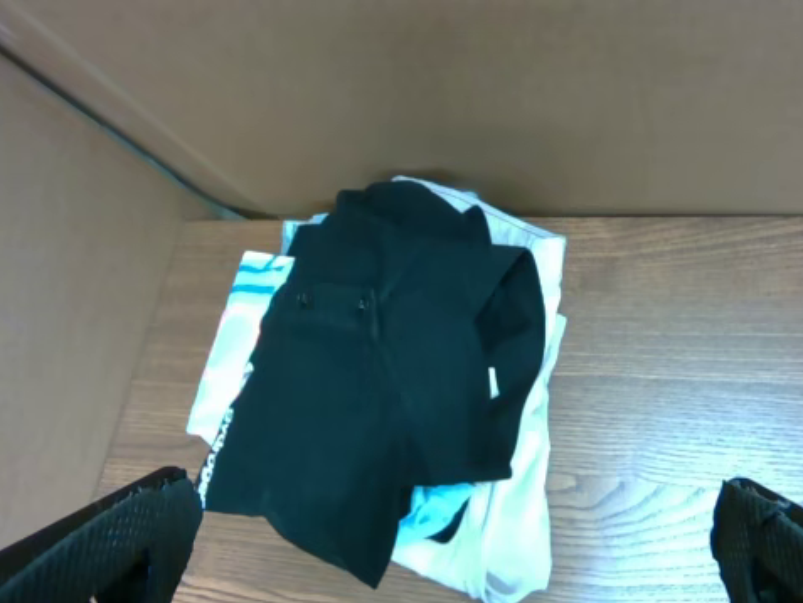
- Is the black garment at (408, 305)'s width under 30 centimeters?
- yes
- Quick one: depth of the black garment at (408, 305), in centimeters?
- I'd estimate 34.3 centimeters.
